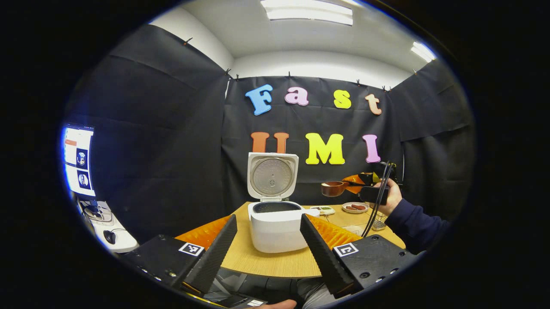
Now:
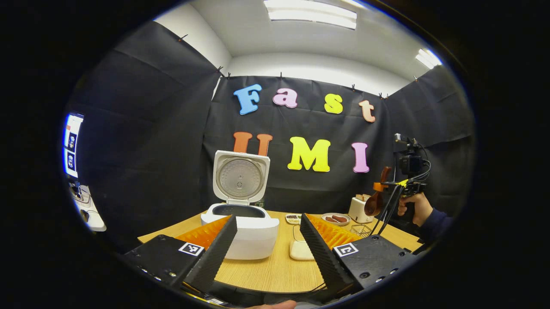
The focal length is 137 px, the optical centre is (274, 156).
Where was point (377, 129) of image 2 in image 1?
[384, 121]
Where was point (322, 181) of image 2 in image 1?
[339, 173]
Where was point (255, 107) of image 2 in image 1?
[268, 107]
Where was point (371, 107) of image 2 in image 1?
[376, 100]
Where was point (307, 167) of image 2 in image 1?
[323, 161]
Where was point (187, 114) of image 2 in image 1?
[203, 118]
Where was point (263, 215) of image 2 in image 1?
[298, 209]
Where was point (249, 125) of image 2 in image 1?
[265, 125]
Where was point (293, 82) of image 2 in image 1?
[301, 80]
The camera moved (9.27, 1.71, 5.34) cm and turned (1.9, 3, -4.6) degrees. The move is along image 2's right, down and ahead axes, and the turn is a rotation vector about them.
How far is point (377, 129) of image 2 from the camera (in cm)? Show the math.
Match in image 1: (384, 121)
Lens distortion: too large to triangulate
Depth by eye ≈ 104.0 cm
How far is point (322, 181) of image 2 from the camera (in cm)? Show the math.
Match in image 1: (339, 173)
Lens distortion: too large to triangulate
Depth by eye ≈ 102.2 cm
